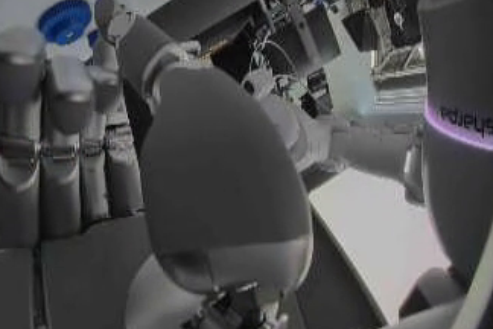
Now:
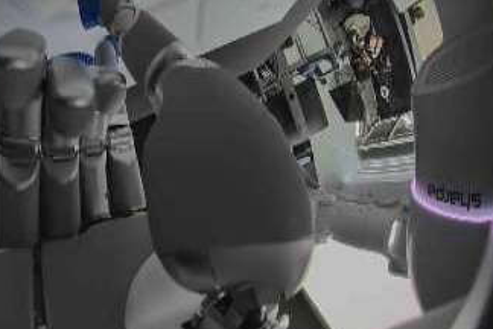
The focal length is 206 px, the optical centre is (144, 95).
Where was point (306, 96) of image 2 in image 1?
[317, 25]
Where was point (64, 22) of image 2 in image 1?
out of view
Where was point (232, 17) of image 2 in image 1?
out of view
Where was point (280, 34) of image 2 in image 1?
out of view
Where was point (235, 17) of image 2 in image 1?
out of view
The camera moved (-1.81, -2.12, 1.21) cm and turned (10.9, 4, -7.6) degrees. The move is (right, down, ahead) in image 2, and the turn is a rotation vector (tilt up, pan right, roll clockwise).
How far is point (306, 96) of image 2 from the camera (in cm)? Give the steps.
Match in image 1: (317, 25)
Lens distortion: too large to triangulate
Depth ≈ 106.1 cm
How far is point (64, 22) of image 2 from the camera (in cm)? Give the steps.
Match in image 1: out of view, so can't triangulate
Depth ≈ 14.5 cm
